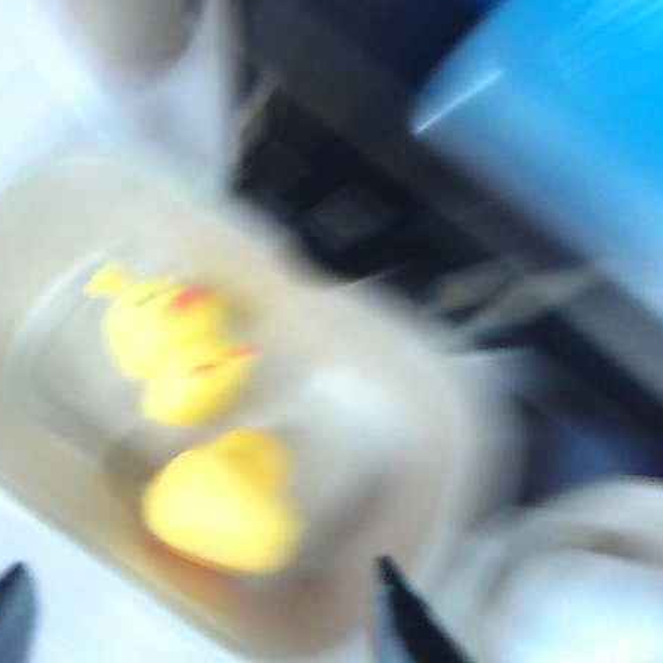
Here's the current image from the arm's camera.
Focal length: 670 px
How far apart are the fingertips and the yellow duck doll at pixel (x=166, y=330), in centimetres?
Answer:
12.9 centimetres.
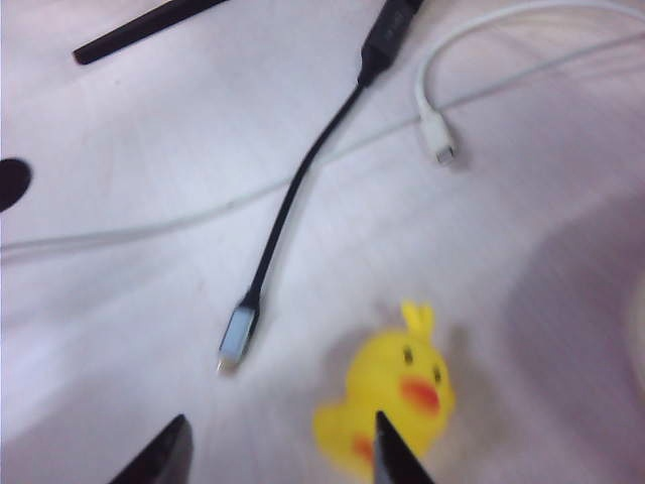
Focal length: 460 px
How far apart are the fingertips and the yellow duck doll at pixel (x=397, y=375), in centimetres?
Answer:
6.1 centimetres.
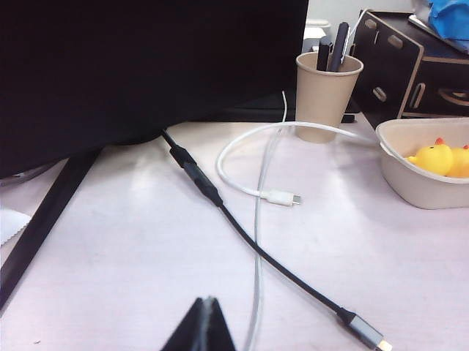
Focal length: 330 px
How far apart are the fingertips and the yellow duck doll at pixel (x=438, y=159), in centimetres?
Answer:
32.2 centimetres.
